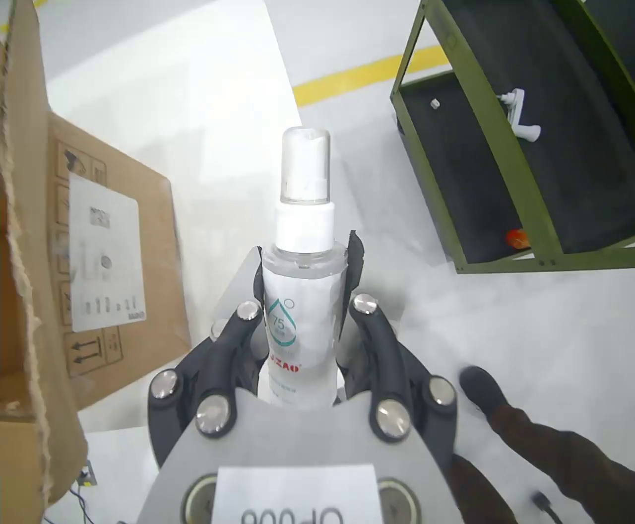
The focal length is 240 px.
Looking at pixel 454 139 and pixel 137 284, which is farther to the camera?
pixel 454 139

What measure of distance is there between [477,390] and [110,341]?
3.309 ft

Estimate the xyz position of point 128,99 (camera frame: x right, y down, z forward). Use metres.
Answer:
(-0.275, -0.239, 0.344)

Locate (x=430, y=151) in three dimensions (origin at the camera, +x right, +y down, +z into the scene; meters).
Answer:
(0.416, -0.354, 0.789)

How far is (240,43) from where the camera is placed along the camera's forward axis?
0.33 m

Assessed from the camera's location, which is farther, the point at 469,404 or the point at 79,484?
the point at 79,484

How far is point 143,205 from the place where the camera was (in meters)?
0.27

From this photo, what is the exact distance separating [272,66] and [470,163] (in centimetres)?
75.4

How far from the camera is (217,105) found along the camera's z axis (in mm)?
329

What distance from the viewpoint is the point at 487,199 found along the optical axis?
29.86 inches

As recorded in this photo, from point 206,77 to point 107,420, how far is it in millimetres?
507

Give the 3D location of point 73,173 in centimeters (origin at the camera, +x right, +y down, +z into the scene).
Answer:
(-19.1, -6.7, 18.3)

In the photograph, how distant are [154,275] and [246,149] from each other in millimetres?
197

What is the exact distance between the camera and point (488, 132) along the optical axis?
0.46 m

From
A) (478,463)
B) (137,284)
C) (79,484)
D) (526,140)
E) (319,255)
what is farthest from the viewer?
(79,484)

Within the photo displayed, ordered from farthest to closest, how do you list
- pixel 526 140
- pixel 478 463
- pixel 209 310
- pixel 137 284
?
pixel 478 463 > pixel 526 140 > pixel 209 310 > pixel 137 284

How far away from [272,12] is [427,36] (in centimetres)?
71.6

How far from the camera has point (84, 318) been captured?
6.99 inches

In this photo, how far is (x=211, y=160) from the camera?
32.4 centimetres

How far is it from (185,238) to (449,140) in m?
0.89

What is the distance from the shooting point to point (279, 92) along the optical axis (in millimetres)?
321

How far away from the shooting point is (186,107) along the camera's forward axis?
1.094 feet

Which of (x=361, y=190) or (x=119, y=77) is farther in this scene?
(x=361, y=190)
